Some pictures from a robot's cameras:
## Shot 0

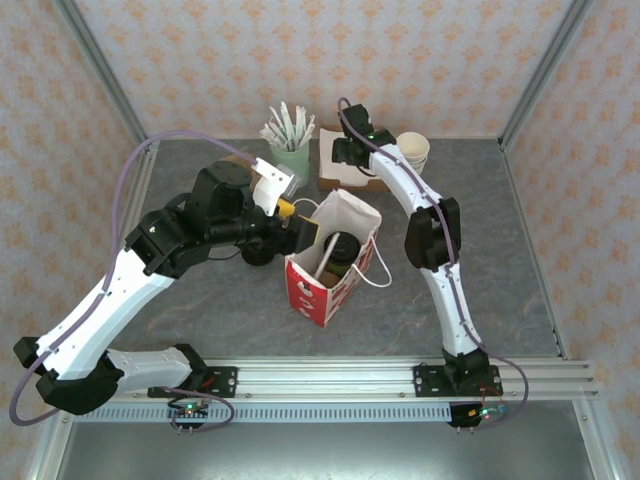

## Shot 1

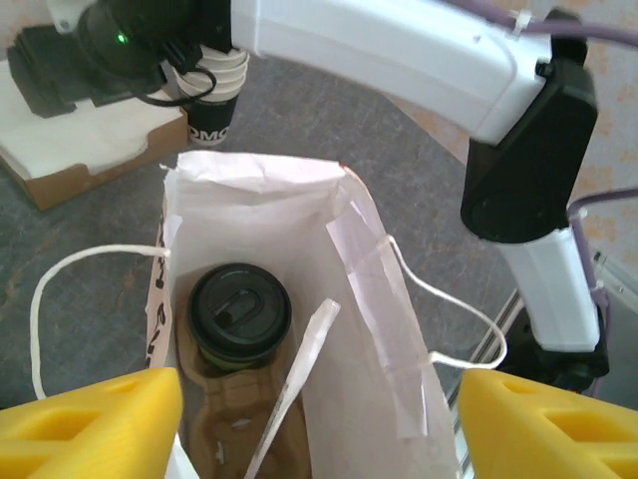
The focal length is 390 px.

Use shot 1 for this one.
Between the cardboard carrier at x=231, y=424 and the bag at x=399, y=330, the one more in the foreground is the bag.
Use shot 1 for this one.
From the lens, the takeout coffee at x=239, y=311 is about 32.8 cm away.
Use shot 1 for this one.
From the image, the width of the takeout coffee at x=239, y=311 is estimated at 8.5 cm.
